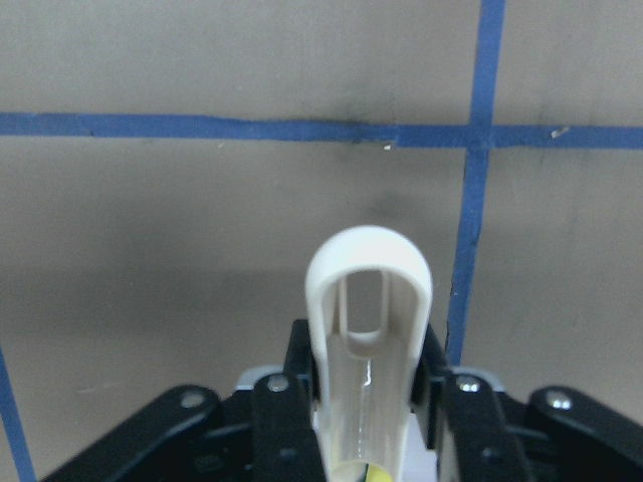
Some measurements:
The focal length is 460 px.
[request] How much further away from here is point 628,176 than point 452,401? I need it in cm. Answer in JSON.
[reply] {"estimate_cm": 11.6}
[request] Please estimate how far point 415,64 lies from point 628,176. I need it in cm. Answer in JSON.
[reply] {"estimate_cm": 11.2}
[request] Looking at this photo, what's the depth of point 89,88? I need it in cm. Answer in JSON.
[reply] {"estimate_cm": 20.3}
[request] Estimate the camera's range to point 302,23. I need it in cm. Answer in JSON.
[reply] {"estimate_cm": 19.5}
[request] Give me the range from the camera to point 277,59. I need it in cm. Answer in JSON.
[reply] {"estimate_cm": 19.9}
